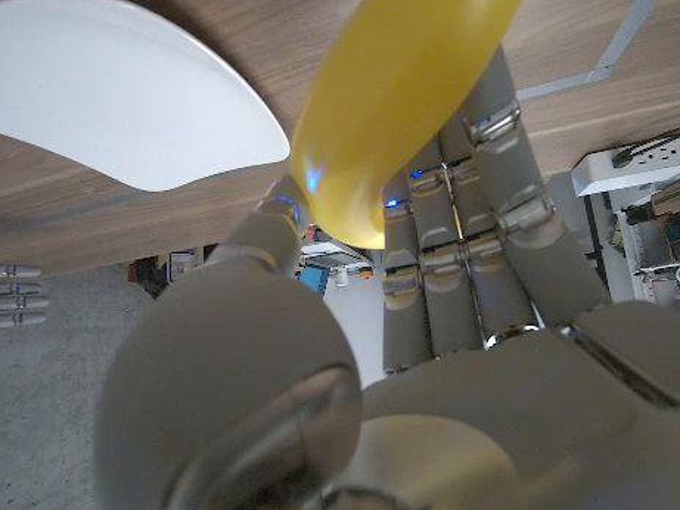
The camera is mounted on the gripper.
Depth check: which is nearer the camera, the plate at 98,89 or the surface at 236,210?
=> When the plate at 98,89 and the surface at 236,210 are compared by distance to the camera, the closer is the plate at 98,89.
Depth check: which is nearer the camera, the surface at 595,143 or the surface at 232,146?
=> When the surface at 595,143 and the surface at 232,146 are compared by distance to the camera, the closer is the surface at 232,146.
Depth check: which is nearer the camera, the surface at 657,211 or the surface at 537,136?
=> When the surface at 657,211 and the surface at 537,136 are compared by distance to the camera, the closer is the surface at 537,136.
Depth check: which is nearer the camera, the surface at 8,441 or the surface at 92,198?
=> When the surface at 8,441 and the surface at 92,198 are compared by distance to the camera, the closer is the surface at 92,198.
Report the point-to-point distance between the plate at 98,89 and the surface at 8,441.
=> Straight-line distance, the plate at 98,89 to the surface at 8,441: 100.3 centimetres.
